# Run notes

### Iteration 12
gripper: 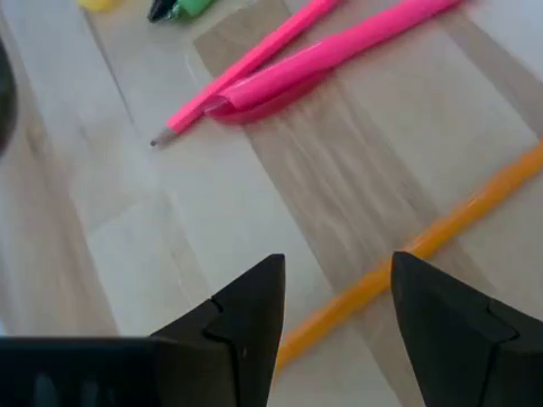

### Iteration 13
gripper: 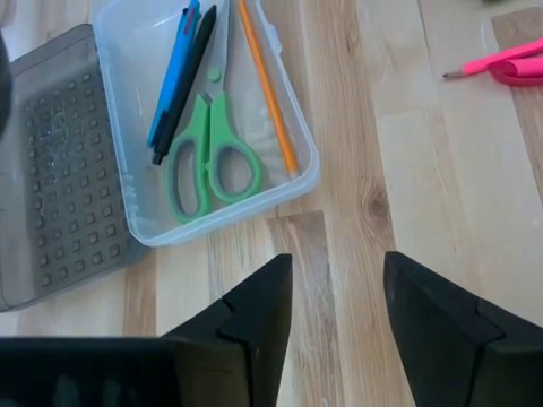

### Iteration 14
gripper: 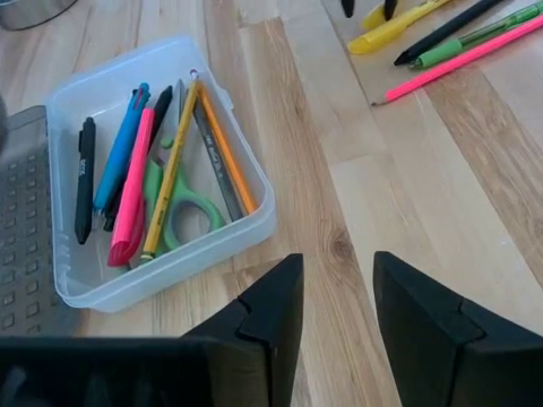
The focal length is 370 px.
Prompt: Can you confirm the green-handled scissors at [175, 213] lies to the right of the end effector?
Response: Nope

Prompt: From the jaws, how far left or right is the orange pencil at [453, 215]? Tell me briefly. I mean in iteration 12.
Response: Close to 4.1 cm right.

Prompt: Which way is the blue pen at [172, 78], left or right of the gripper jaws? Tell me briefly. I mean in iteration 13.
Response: Hmm, left.

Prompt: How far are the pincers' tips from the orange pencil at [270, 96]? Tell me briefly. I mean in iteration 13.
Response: Around 19.2 cm to the orange pencil at [270, 96].

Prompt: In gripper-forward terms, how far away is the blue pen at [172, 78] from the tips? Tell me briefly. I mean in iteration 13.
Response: Approx. 20.5 cm.

